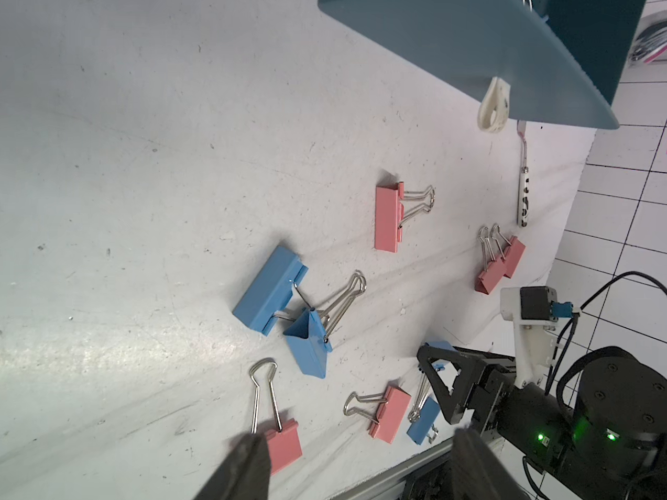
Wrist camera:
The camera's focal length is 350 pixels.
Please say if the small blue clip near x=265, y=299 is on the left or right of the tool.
left
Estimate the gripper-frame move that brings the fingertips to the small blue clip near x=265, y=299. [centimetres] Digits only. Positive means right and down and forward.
-5.3, 4.0, 12.1
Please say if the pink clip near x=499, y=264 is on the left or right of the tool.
right
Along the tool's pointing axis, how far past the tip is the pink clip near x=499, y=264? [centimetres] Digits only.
34.4
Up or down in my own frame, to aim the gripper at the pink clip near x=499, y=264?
down
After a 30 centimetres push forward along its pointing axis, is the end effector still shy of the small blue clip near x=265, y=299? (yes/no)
No
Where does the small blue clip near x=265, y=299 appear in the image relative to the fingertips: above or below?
Above
